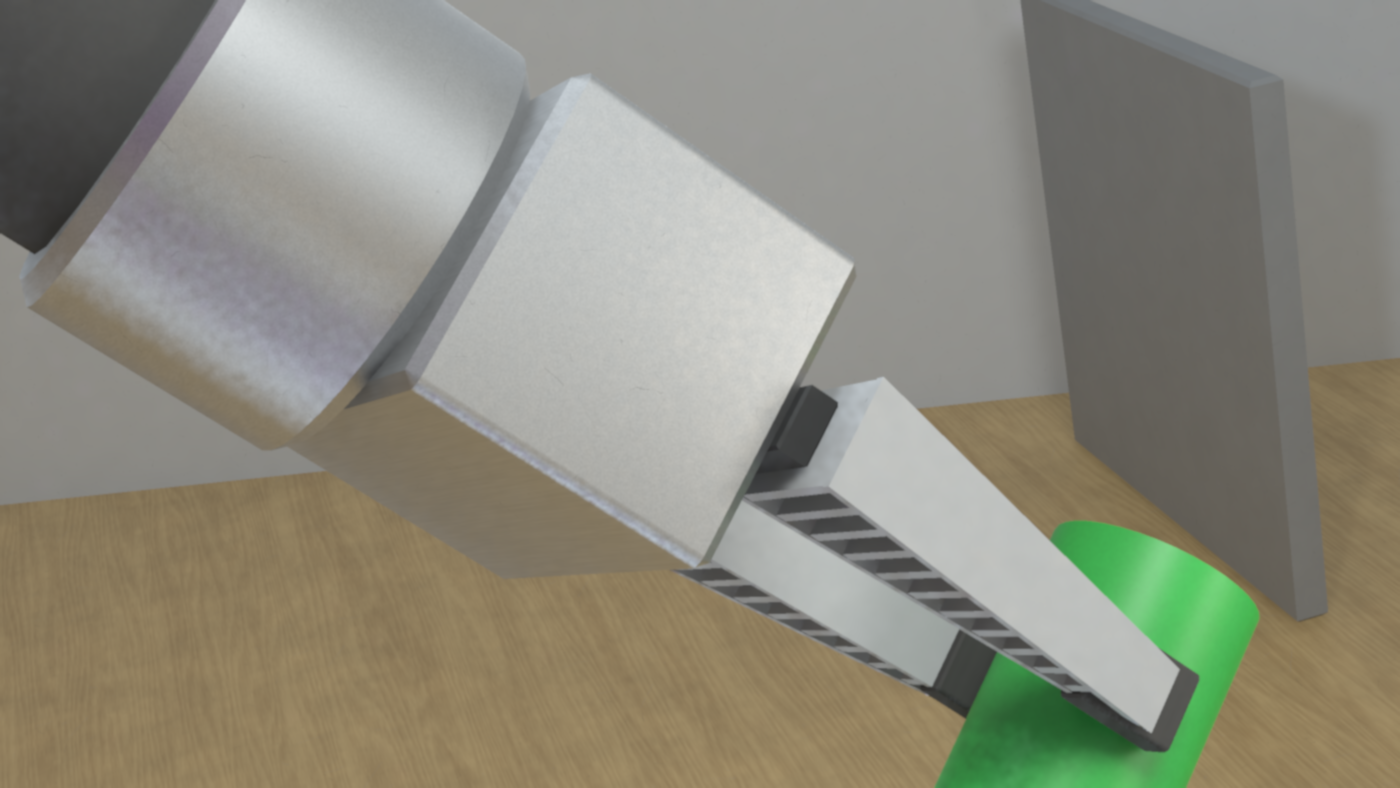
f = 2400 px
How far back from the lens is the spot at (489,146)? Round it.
Approximately 35 cm.
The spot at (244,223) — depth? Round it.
Roughly 33 cm from the viewpoint.
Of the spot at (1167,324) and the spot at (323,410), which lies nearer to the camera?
The spot at (323,410) is nearer.
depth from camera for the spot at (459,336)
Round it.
Close to 34 cm.
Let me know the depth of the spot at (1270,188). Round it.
The spot at (1270,188) sits about 197 cm away.
